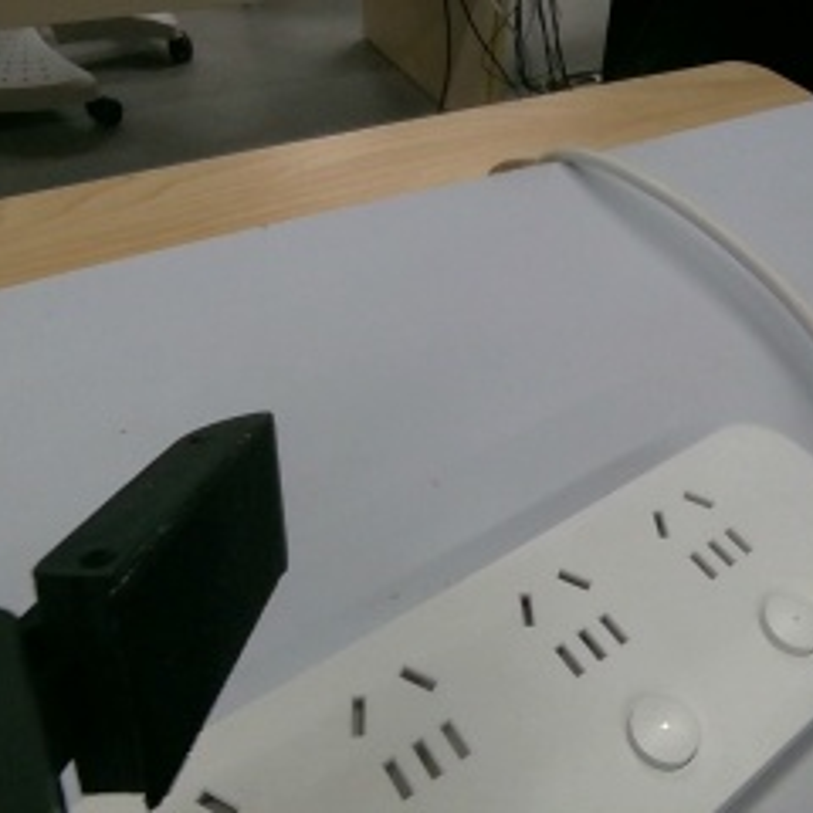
Input: How do I get the round button @ (662,719) to the location of the power strip @ (608,679)? Answer in camera directions: left/right, up/down, forward/back. No need to be exact.
Output: 1 cm left, 1 cm up, 1 cm forward
Input: Is the round button @ (662,719) narrow enough to grasp if the fingers open to 2.6 cm?
Output: yes
